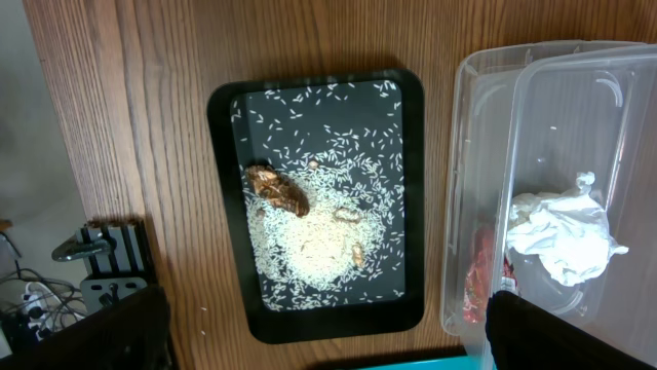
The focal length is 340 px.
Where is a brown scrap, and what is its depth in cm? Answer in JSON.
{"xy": [274, 188], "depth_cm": 32.7}
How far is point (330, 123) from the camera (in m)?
0.324
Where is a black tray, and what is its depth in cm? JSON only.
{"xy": [388, 315], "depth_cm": 39.2}
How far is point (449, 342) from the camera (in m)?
0.418
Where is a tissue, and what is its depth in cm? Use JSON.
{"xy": [557, 221], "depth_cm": 30.9}
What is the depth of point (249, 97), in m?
0.312
